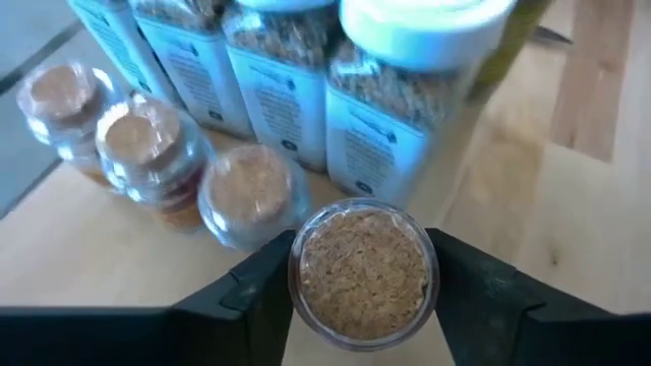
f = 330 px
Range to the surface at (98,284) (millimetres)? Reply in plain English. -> From the viewpoint of this photo, the surface at (98,284) is 154 mm away.
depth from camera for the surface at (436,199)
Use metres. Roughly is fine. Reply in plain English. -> The surface at (436,199) is at a depth of 0.22 m.
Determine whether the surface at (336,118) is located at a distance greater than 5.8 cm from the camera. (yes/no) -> Yes
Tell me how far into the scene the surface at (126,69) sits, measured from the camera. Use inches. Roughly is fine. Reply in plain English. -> Seen from the camera, the surface at (126,69) lies at a depth of 7 in.
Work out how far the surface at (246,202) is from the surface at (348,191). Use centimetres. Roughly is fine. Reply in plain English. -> The estimated distance from the surface at (348,191) to the surface at (246,202) is 7 cm.
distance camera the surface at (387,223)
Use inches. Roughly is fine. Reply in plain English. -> The camera sees the surface at (387,223) at a depth of 3 in.
